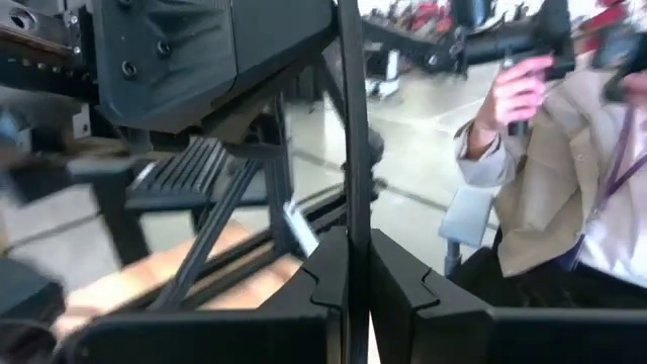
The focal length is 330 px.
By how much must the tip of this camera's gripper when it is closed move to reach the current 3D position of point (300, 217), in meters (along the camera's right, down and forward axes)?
(-0.055, 0.039, 0.465)

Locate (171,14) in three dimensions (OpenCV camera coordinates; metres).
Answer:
(-0.056, -0.061, 0.117)

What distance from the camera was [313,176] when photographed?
2.731m

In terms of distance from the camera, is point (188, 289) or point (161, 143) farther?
point (188, 289)

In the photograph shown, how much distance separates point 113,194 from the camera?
2.196 feet

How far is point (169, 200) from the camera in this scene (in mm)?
666

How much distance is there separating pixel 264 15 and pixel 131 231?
0.738m

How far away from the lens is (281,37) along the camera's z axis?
0.371ft

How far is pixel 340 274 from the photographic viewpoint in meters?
0.072

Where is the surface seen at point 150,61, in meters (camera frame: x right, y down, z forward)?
(-0.064, -0.045, 0.118)

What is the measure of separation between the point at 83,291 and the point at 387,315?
0.619 metres

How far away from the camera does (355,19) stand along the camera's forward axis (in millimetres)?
90

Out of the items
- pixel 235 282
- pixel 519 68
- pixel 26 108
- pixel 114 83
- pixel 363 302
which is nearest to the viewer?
pixel 363 302

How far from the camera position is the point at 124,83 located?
0.112m

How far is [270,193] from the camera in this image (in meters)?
0.564

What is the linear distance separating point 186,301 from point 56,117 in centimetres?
41.6

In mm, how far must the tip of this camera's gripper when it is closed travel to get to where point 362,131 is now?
39

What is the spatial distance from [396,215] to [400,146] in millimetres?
1320

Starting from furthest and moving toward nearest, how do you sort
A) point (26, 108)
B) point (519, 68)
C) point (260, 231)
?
1. point (260, 231)
2. point (519, 68)
3. point (26, 108)

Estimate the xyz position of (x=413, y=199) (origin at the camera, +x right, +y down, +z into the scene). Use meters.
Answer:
(0.643, 0.108, 2.407)

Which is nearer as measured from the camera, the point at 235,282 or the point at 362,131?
the point at 362,131

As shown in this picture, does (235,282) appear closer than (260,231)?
Yes

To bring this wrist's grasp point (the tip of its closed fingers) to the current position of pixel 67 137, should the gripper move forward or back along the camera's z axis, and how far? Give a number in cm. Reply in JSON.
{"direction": "forward", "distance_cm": 3.4}

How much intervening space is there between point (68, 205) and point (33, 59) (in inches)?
114.16

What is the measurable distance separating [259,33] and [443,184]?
8.789ft

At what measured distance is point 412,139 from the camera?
3526mm

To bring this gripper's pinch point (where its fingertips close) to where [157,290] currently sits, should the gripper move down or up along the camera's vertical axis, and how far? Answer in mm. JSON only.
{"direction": "down", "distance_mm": 148}
